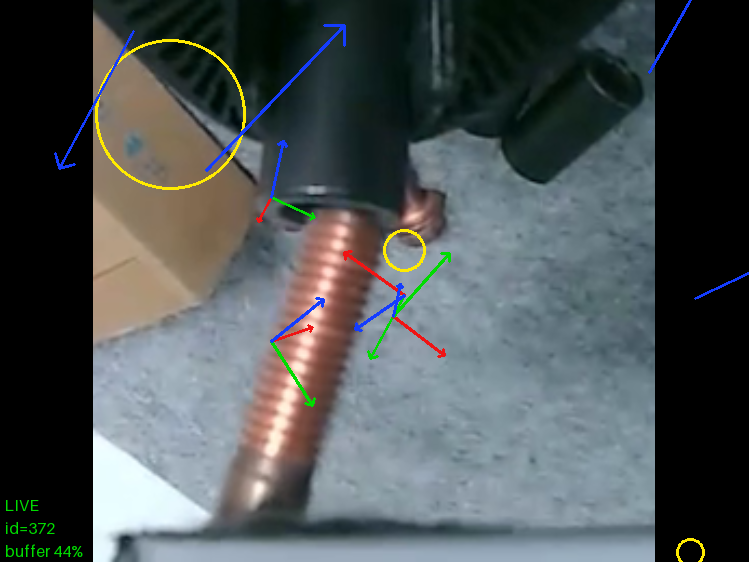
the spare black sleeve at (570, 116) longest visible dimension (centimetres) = 4
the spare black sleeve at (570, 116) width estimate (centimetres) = 2
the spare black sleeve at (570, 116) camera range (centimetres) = 23
